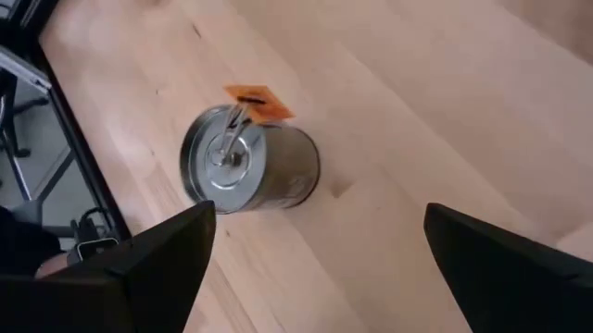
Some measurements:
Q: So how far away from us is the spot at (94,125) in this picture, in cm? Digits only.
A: 42.3
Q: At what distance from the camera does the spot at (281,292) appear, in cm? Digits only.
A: 27.9
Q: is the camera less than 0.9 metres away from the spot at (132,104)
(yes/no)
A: yes
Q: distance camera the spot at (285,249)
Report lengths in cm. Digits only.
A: 28.0
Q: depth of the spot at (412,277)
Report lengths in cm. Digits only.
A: 23.1
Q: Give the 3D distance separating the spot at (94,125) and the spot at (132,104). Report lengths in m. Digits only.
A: 0.084
